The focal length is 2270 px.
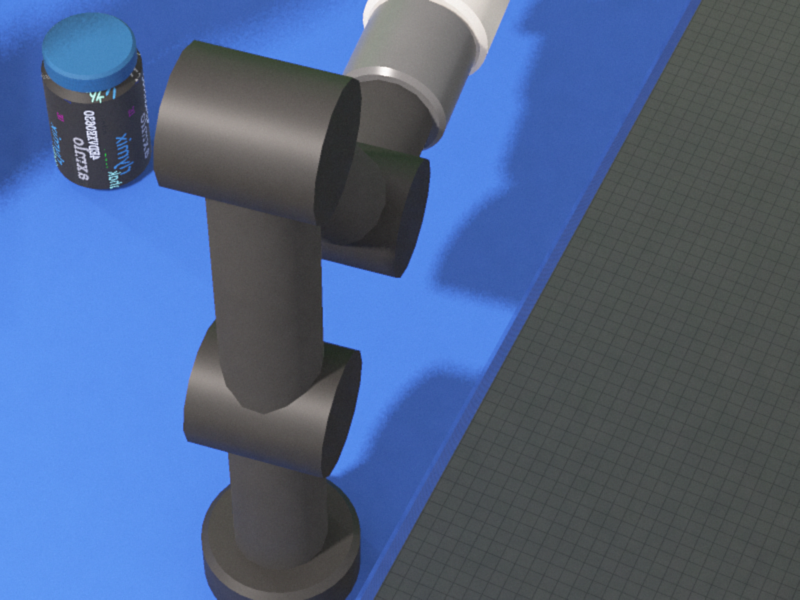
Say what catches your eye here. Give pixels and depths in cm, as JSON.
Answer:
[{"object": "jar", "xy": [96, 100], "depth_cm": 137.1}]

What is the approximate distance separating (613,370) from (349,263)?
1.083 m

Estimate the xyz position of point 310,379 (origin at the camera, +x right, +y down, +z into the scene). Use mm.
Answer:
(-44, 39, 1107)

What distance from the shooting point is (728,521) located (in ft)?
7.065

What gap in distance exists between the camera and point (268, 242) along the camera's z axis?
1.009m

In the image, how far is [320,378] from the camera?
1113 millimetres

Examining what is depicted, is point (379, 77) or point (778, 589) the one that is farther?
point (778, 589)

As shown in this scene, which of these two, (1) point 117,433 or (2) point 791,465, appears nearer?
(1) point 117,433

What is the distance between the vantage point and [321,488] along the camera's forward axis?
1.195 metres

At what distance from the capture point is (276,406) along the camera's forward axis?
1.110 meters

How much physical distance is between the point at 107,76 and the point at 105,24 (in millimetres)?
42

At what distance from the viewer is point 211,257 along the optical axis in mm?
1049

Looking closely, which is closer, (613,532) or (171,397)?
(171,397)

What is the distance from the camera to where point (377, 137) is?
121.7 cm

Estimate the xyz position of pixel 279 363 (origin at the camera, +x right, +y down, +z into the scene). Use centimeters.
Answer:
(-5.7, 3.0, 108.2)

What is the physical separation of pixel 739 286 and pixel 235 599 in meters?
1.193

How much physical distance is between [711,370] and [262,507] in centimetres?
114.6

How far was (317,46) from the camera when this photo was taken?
1.521m
